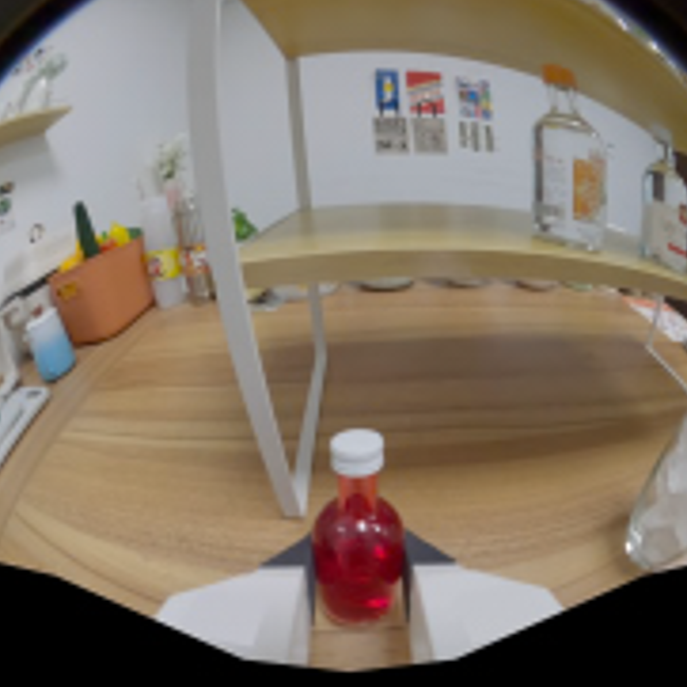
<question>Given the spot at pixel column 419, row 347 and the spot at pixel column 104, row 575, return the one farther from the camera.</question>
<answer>spot at pixel column 419, row 347</answer>
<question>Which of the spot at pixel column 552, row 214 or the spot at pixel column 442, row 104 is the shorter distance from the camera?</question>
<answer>spot at pixel column 552, row 214</answer>
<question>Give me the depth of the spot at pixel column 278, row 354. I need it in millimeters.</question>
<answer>376</answer>
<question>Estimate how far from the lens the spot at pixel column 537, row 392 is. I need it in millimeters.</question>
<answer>275</answer>
